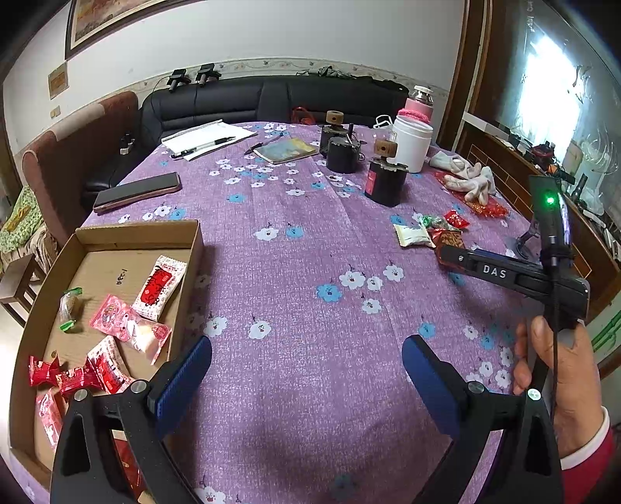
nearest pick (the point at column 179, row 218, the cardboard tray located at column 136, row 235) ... the cardboard tray located at column 136, row 235
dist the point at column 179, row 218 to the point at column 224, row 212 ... 64 mm
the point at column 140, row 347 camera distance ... 150 mm
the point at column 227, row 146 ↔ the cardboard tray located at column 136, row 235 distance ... 334 mm
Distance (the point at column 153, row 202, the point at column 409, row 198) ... 407 mm
